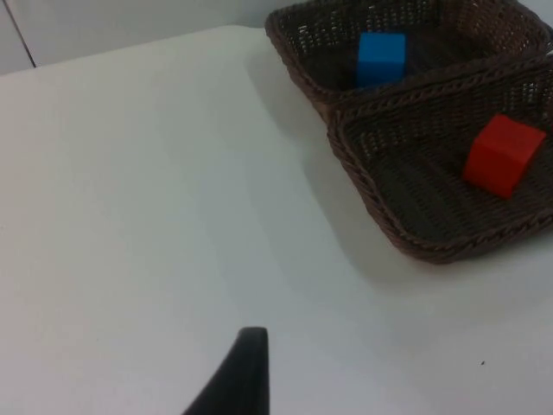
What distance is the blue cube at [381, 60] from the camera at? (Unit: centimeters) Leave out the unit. 56.5
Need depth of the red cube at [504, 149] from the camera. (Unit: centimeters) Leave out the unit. 47.8
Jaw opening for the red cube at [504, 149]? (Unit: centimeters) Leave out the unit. 5.0
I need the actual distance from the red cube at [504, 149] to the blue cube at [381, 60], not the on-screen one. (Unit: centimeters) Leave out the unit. 16.5
